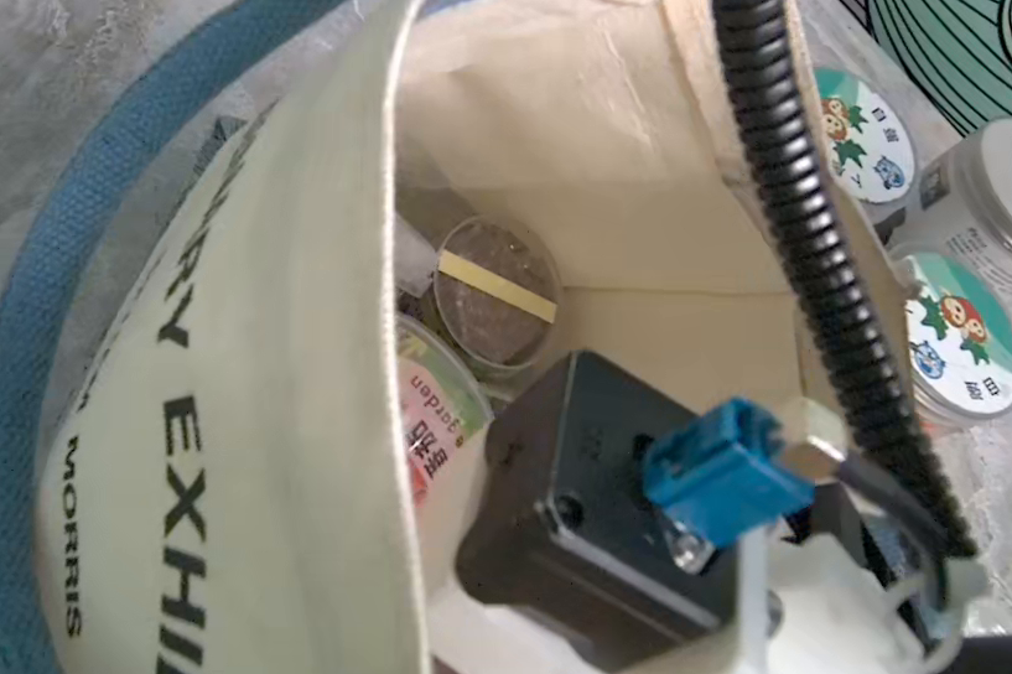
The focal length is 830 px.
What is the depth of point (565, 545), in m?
0.113
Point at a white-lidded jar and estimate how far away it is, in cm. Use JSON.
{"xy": [1006, 211], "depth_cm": 42.0}
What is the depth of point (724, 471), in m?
0.118
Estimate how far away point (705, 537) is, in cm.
12.2
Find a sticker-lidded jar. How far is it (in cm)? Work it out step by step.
Pixel: (964, 335)
Edge pixels: (953, 261), (974, 424)
Apparent size = sqrt((974 - 953)^2 + (424 - 261)^2) = 164 px
Actual size ≈ 7.6 cm
Distance from the camera = focal length * actual size / apparent size = 830 * 7.6 / 164 = 38.5 cm
